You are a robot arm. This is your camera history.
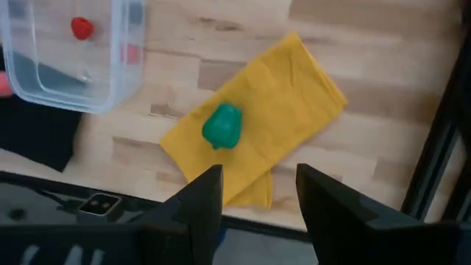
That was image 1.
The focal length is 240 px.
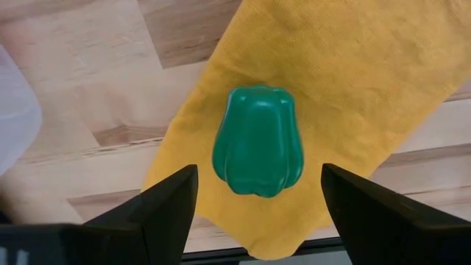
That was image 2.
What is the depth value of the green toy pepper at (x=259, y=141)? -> around 109 millimeters
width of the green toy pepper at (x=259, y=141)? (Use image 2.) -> around 42 millimeters
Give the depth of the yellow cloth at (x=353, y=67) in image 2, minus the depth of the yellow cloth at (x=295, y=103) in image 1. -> -181 millimeters
